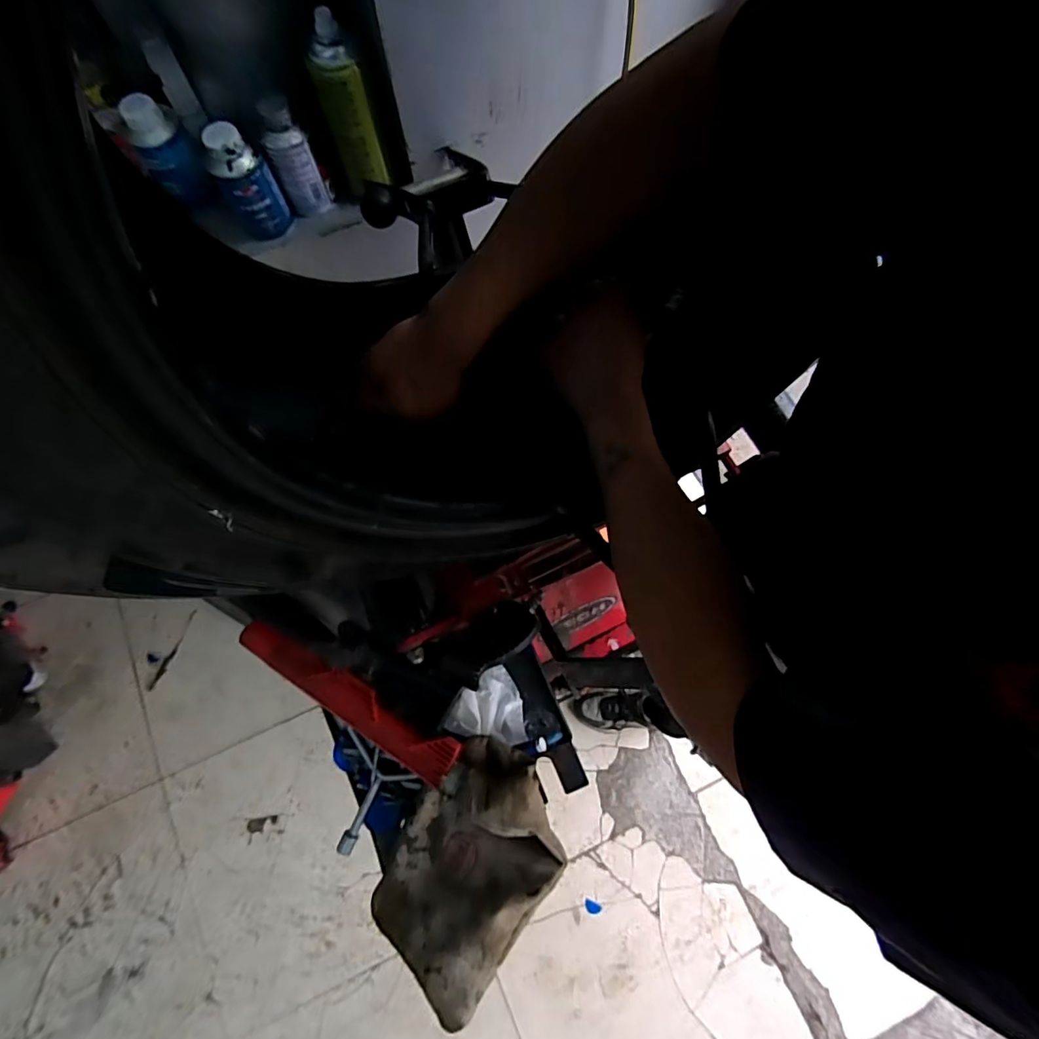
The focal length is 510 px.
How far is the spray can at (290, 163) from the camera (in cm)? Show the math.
Edge pixels: (265, 96), (318, 215)
Actual size: about 15.9 cm
Size in pixels = sqrt((318 - 265)^2 + (215 - 96)^2) = 130 px
Depth = focal length * actual size / size in pixels = 510 * 15.9 / 130 = 62.4 cm
